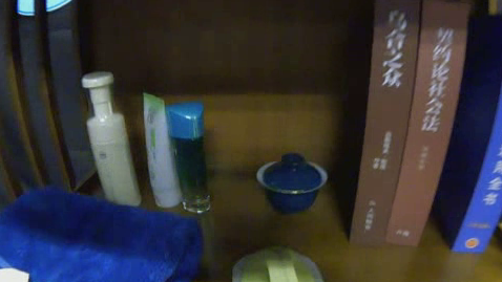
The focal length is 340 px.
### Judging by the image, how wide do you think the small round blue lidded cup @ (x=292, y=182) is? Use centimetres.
7.1

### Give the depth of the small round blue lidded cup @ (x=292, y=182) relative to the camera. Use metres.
0.356

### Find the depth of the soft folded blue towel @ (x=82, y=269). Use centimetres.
21.1

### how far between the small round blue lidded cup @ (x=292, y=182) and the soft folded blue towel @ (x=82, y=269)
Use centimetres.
22.4

